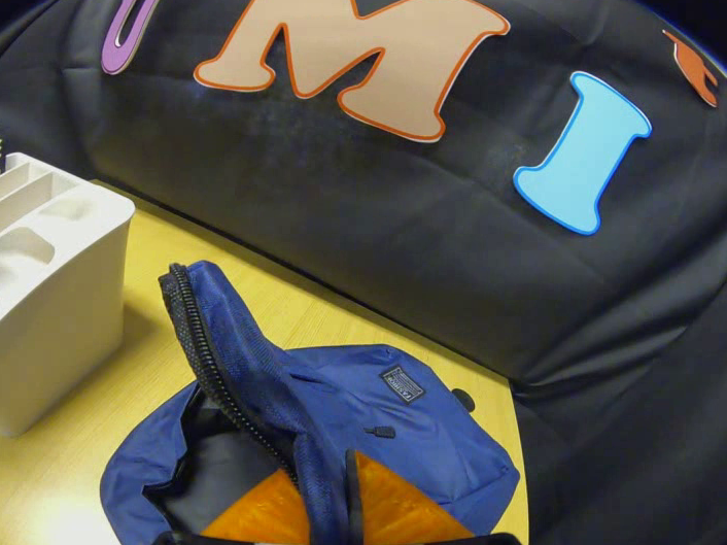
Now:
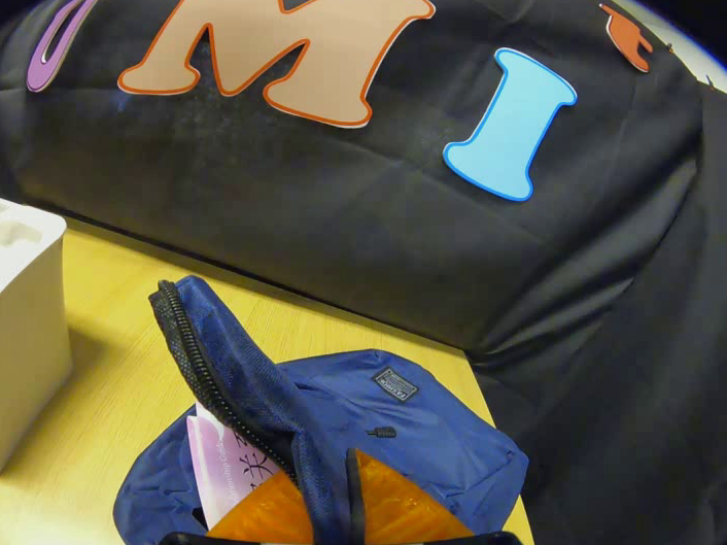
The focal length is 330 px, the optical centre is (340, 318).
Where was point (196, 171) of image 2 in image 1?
[267, 170]
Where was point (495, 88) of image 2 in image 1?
[570, 113]
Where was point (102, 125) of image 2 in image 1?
[177, 113]
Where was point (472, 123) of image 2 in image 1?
[544, 148]
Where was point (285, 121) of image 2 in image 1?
[358, 128]
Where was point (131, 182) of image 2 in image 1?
[203, 173]
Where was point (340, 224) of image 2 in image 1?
[403, 237]
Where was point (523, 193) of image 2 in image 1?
[590, 226]
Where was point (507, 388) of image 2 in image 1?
[543, 422]
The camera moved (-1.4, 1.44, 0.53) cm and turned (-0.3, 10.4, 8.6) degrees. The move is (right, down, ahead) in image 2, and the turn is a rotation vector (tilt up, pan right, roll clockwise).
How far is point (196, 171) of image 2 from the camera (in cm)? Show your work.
Same point in image 1: (267, 170)
Lens distortion: too large to triangulate
Estimated depth ≈ 42.6 cm
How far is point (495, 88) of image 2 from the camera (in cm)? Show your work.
Same point in image 1: (570, 113)
Lens distortion: too large to triangulate
Estimated depth ≈ 33.4 cm
